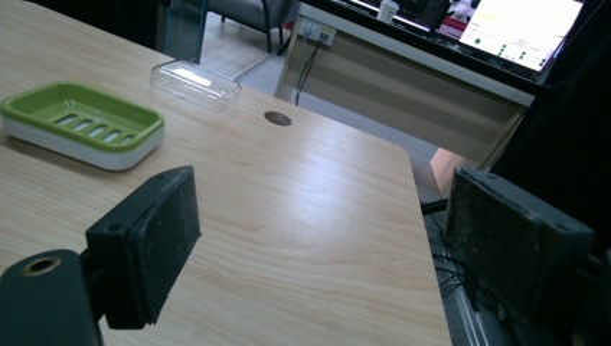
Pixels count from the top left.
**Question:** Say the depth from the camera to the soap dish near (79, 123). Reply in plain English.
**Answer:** Estimated at 0.345 metres.

